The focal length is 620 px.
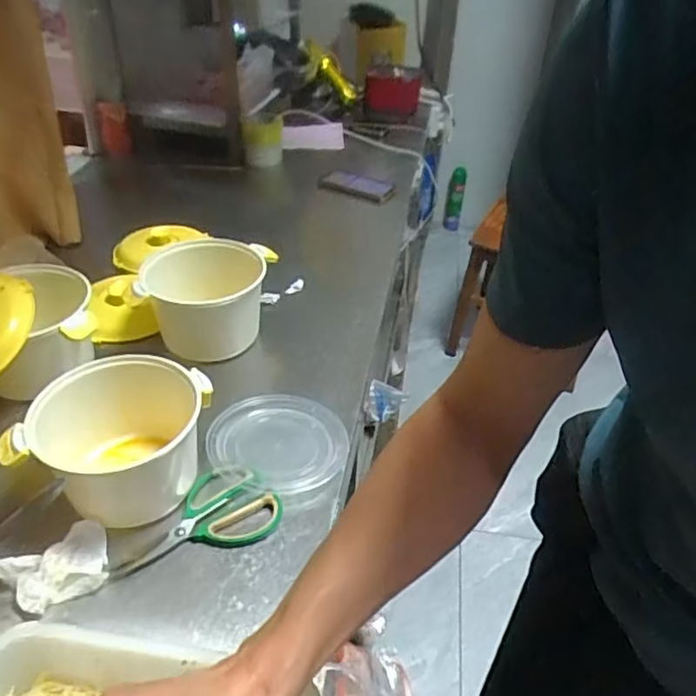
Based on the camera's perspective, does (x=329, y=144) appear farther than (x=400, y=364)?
No

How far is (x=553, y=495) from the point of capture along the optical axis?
0.639 m

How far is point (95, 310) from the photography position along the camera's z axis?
1008 millimetres

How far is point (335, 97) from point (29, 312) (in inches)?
56.41

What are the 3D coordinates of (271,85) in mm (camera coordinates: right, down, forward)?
(-198, -683, 1616)

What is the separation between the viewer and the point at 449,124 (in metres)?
2.131

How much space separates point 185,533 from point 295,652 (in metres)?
0.352

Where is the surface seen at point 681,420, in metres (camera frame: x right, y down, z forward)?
(0.170, 0.037, 0.317)

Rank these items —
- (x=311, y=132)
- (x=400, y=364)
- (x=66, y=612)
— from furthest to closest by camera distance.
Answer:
(x=400, y=364) > (x=311, y=132) > (x=66, y=612)

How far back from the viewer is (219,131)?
1.577 metres

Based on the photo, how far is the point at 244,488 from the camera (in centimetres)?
70.9

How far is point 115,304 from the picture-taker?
0.996 metres

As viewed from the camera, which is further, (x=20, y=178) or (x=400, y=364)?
(x=400, y=364)

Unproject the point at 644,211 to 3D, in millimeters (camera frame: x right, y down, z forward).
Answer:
(134, -62, 280)

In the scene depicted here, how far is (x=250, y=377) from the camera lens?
0.928 metres

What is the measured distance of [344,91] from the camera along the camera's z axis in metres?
1.952

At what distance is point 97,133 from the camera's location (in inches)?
59.53

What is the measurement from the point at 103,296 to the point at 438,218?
198.0 centimetres

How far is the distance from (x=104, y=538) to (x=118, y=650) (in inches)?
6.24

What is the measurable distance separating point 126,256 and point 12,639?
0.752 metres

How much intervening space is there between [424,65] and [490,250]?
0.582 metres

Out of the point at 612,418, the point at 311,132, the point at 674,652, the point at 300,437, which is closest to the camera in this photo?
the point at 674,652

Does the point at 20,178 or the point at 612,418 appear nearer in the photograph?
the point at 612,418
